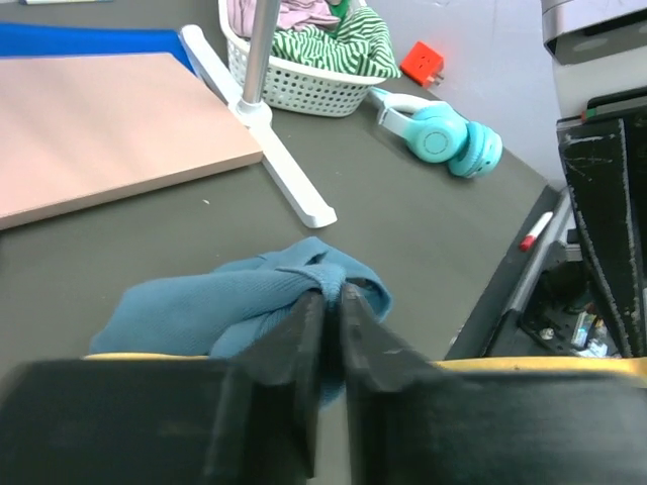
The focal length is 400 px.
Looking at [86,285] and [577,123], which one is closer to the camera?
[577,123]

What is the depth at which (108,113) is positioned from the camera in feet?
1.359

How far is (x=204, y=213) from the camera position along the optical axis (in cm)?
42.0

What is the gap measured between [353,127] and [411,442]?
1.920ft

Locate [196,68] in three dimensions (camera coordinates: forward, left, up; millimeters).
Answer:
(540, 182, 241)

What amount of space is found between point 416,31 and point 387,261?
0.528 m

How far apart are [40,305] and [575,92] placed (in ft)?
1.264

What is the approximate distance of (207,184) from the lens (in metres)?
0.443

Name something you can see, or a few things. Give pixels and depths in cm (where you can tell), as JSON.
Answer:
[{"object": "fabric", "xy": [222, 313], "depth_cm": 15.7}, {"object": "yellow bar", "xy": [546, 364]}]

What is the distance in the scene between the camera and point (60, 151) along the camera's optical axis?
36.1 centimetres

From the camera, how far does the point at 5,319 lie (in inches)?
11.92

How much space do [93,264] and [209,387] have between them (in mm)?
373

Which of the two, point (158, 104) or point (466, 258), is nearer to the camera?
point (158, 104)

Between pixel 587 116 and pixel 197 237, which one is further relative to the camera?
pixel 197 237

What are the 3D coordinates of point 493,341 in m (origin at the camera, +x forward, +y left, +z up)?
(0.458, -0.193, -0.114)

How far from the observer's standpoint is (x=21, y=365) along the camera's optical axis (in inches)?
11.39

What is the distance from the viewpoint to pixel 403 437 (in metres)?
0.047

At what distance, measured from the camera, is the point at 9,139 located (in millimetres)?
352
